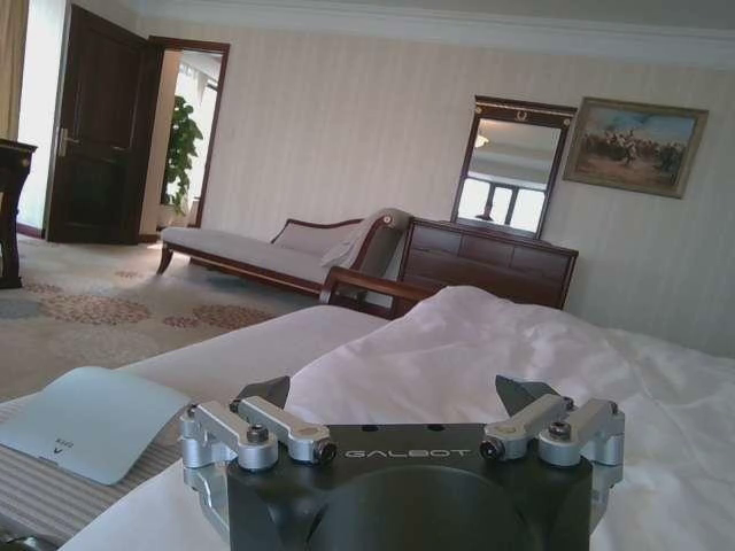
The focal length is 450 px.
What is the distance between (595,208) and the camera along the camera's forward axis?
328.7 centimetres

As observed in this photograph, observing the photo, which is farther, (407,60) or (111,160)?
(111,160)

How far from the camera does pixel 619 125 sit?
319.9 centimetres

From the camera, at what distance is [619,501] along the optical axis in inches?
15.48

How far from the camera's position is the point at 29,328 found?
2.001 metres

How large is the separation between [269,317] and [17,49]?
3134mm

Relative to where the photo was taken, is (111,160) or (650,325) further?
(111,160)

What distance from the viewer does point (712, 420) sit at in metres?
0.685

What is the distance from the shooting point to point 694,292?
3.138 m

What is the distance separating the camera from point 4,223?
7.897 feet

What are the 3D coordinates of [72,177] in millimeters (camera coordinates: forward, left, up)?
(3824, 2529, 891)

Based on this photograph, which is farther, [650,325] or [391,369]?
[650,325]

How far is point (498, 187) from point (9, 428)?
3356 mm

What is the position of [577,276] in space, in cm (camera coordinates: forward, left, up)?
(335.9, -153.9, 4.3)

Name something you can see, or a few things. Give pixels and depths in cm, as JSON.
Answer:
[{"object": "dark door", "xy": [98, 126], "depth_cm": 392.5}, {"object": "chaise", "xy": [275, 247], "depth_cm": 353.5}]

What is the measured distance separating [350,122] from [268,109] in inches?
30.82

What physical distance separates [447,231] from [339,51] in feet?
6.094

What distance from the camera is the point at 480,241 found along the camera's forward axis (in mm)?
3095
